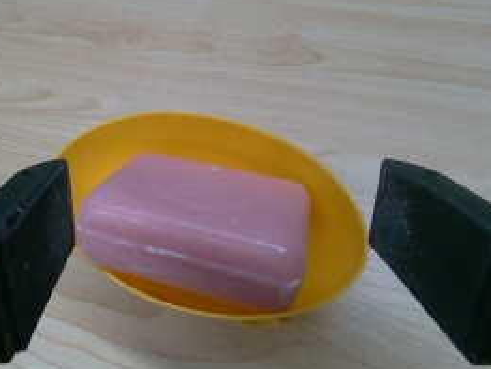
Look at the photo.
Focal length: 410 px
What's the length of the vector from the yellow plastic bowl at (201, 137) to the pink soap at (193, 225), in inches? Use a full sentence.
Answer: A straight line from the yellow plastic bowl at (201, 137) to the pink soap at (193, 225) would be 2 in long.
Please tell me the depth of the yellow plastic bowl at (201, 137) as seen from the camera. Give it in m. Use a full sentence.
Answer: From the viewpoint of this photo, the yellow plastic bowl at (201, 137) is 0.17 m away.
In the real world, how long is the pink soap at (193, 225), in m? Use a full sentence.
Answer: Along its longest axis, the pink soap at (193, 225) measures 0.08 m.
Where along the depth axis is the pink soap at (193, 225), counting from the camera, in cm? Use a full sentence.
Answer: The z-distance from the camera to the pink soap at (193, 225) is 13 cm.
